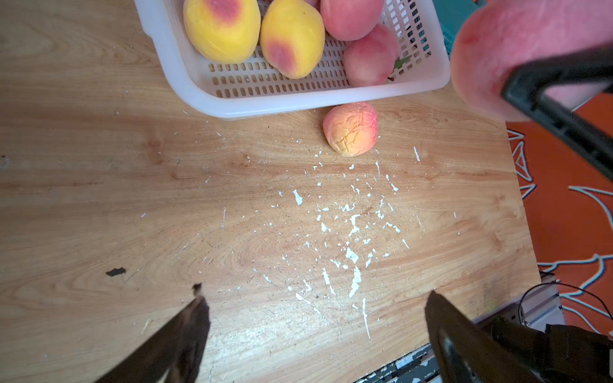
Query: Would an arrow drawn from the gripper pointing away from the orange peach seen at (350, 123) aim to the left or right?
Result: Left
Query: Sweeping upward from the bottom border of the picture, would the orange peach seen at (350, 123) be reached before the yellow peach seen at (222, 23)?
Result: Yes
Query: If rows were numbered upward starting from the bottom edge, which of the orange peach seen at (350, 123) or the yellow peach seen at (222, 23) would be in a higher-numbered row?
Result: The yellow peach
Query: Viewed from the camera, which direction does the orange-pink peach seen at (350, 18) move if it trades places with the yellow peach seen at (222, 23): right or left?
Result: Left
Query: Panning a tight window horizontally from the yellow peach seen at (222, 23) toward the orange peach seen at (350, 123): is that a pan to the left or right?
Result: Right
